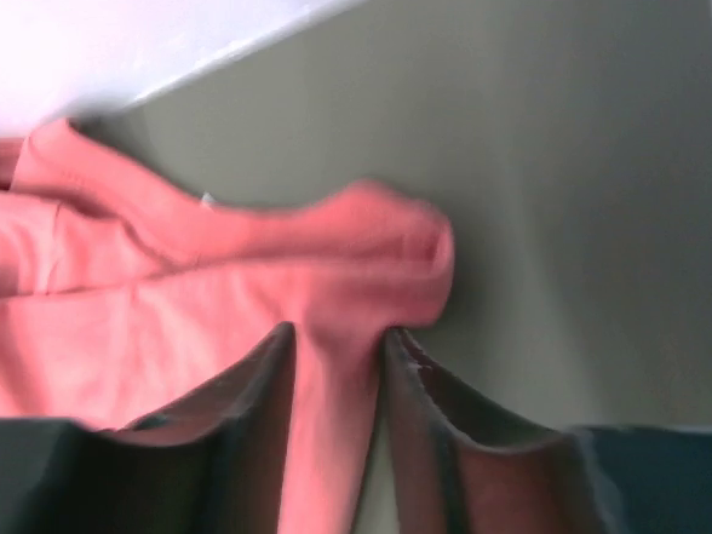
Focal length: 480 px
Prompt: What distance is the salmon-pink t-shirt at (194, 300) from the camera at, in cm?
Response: 17.4

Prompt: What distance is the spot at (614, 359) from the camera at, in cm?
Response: 13.5

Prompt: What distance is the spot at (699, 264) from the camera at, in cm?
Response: 12.8

